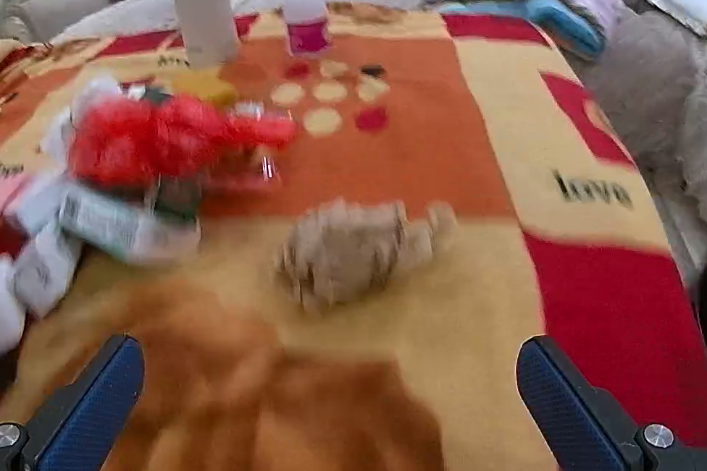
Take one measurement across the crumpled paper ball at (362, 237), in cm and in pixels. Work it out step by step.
Actual size: about 4.2 cm
Endpoints: (350, 204), (381, 288)
Size in the image = sqrt((381 - 350)^2 + (288 - 204)^2) = 90 px
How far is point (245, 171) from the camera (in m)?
0.280
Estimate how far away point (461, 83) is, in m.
0.376
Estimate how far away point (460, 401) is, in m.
0.160
